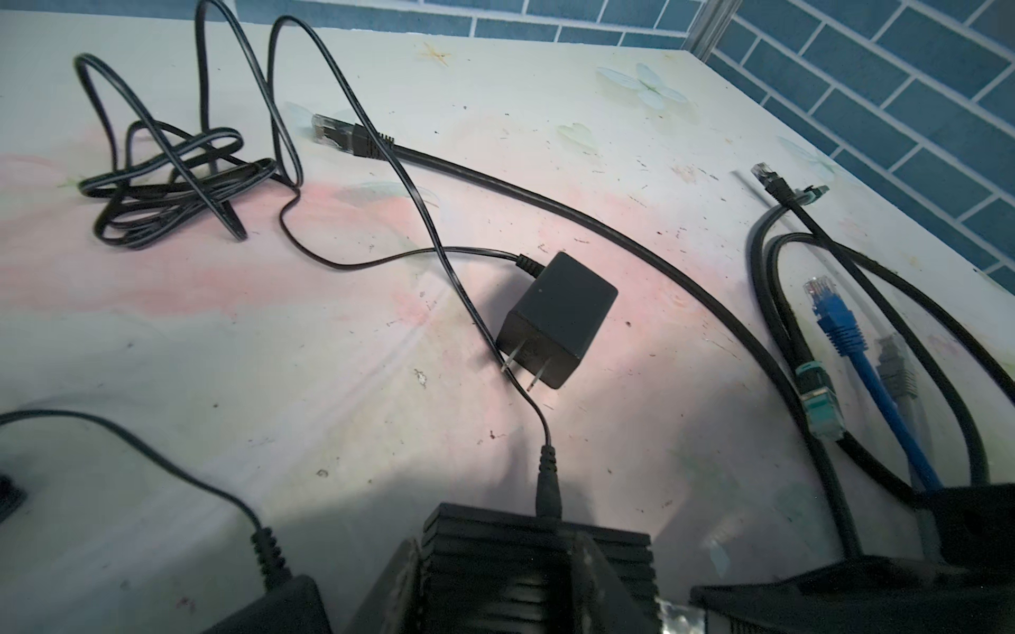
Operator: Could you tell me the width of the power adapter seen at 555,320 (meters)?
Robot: around 0.035 meters
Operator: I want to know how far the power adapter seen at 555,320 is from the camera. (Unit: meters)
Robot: around 0.152 meters
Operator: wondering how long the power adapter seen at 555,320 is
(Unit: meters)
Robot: around 0.055 meters
